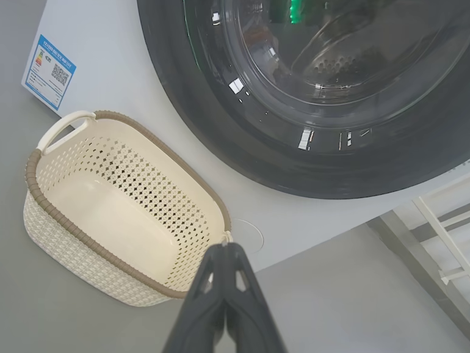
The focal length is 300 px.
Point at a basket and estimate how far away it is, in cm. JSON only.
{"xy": [126, 215], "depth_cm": 54.0}
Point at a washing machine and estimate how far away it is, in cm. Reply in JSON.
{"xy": [332, 94], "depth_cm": 40.9}
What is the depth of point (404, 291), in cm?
132.1
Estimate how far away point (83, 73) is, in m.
0.45
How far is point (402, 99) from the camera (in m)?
0.37
